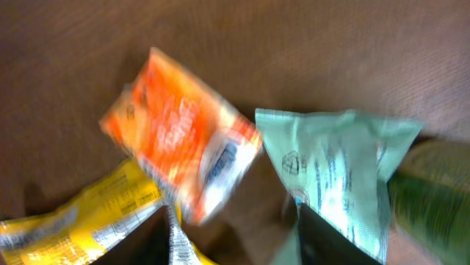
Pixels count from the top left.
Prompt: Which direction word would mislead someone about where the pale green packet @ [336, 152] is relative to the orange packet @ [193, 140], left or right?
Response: Left.

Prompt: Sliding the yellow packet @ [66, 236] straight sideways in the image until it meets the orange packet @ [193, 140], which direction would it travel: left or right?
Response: Right.

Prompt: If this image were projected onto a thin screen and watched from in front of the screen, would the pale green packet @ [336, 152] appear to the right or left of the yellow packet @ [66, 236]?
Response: Right.

